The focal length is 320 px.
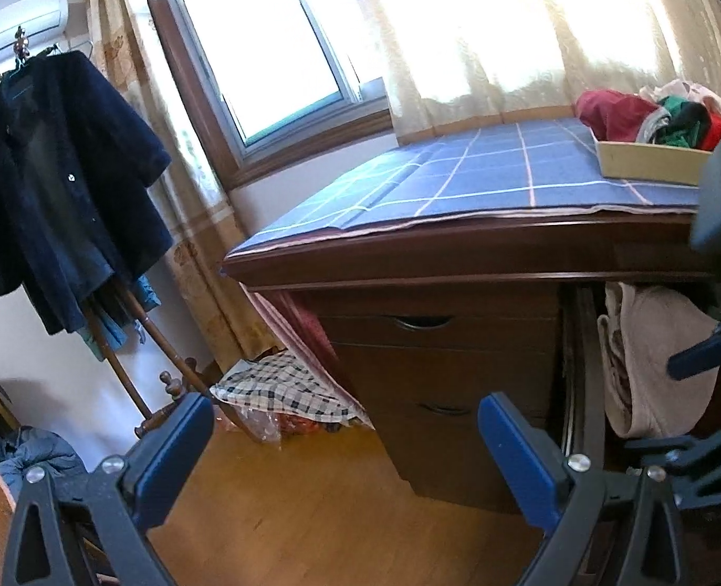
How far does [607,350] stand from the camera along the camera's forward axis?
6.94 inches

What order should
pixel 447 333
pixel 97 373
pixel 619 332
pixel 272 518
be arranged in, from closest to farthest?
pixel 619 332 < pixel 447 333 < pixel 272 518 < pixel 97 373

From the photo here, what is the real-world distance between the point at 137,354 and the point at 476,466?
1.19 metres

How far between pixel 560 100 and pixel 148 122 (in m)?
1.36

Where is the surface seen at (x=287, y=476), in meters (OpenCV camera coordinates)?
(-0.233, 0.598, 0.908)

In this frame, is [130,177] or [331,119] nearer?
[130,177]

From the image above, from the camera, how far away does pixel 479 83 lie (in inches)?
22.91

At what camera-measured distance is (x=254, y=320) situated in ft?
4.55

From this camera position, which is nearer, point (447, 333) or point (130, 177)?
point (447, 333)

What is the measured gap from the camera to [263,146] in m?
1.08

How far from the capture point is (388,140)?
2.629ft

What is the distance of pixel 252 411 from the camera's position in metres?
1.00

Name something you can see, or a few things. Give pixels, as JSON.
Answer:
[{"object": "dark coat", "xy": [65, 181]}]

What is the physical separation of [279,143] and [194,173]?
35.4 cm

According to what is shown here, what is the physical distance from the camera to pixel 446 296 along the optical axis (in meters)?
0.32

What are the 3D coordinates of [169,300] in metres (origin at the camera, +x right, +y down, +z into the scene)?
(-0.852, 0.030, 1.259)

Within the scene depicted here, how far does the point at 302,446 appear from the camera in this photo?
3.288ft

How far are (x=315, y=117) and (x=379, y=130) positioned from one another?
0.854ft
